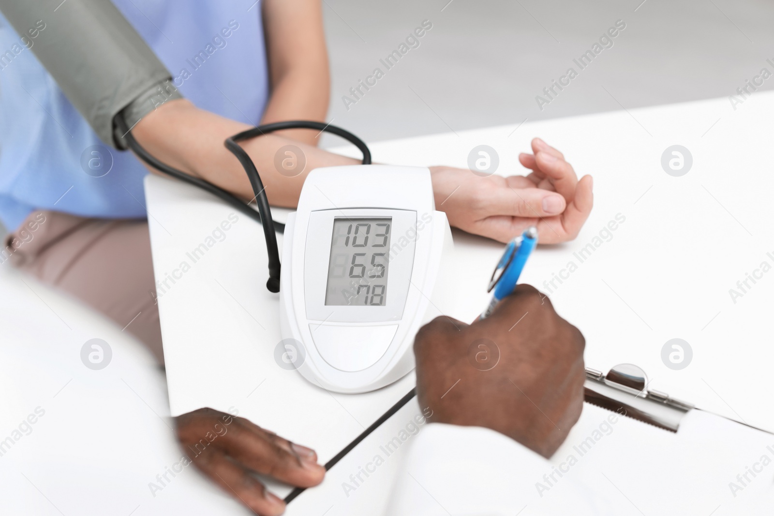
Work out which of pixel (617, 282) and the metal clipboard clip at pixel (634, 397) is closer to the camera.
metal clipboard clip at pixel (634, 397)

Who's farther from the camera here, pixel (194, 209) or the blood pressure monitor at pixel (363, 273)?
pixel (194, 209)

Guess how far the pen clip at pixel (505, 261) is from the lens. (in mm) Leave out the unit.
486

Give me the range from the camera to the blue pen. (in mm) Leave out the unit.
481

